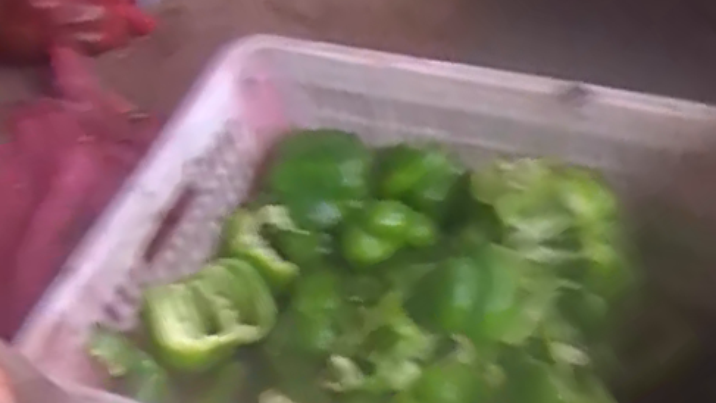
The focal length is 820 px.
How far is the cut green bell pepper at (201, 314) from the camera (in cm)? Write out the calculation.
Edge pixels: (150, 341), (269, 288)
Actual span ≈ 10.7 cm
Span in pixels = √((269 − 150)² + (341 − 288)²) = 130 px
Depth = focal length × actual span ÷ span in pixels = 820 × 10.7 ÷ 130 = 67.5 cm
